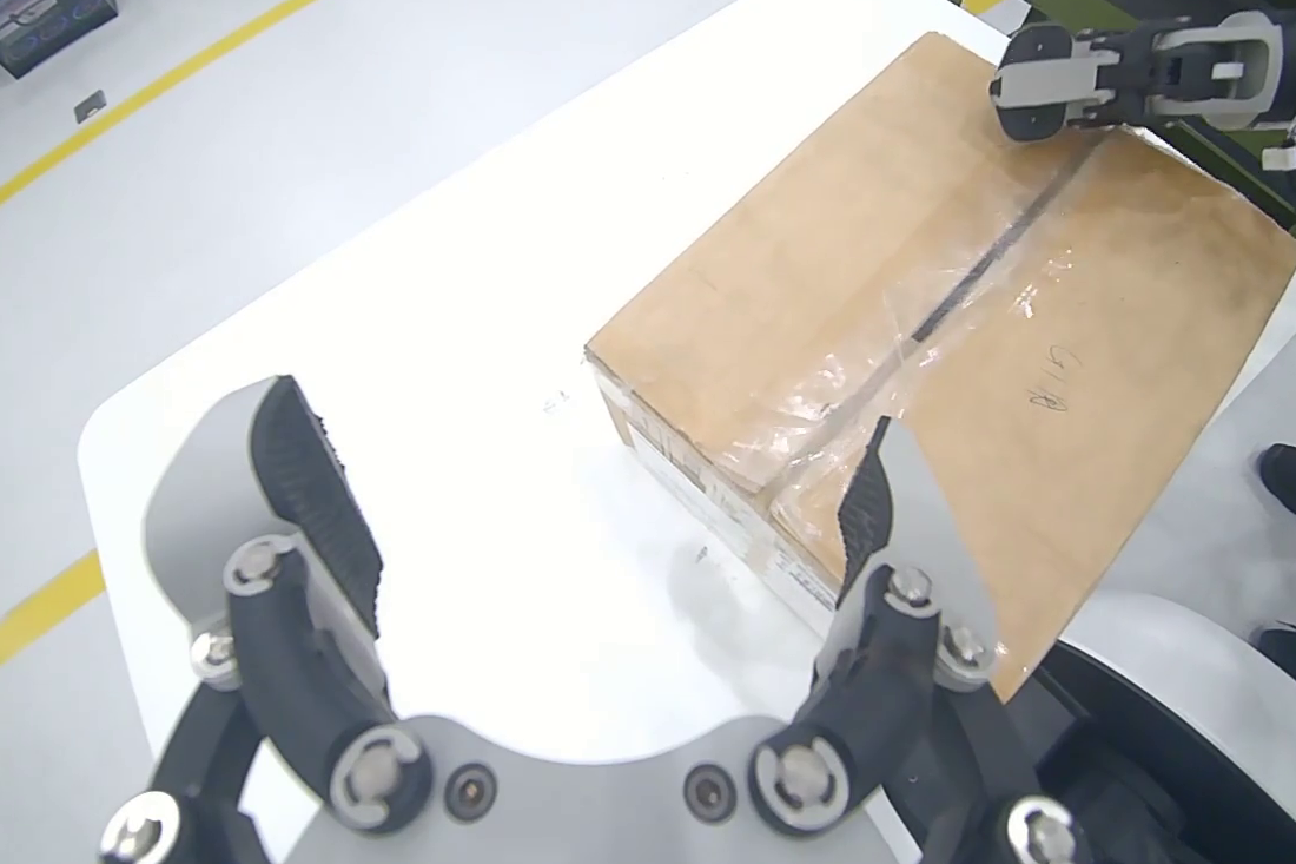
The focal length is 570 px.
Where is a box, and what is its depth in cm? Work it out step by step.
Position in the image: (960, 321)
Edge pixels: (739, 201), (1157, 496)
Size in the image = √((1157 - 739)² + (496 - 201)²) = 512 px
Physical size ≈ 24.1 cm
Distance = focal length · physical size / size in the image = 570 · 24.1 / 512 = 26.8 cm
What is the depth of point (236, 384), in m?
0.53
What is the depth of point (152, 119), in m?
1.72
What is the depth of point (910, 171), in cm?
31.1
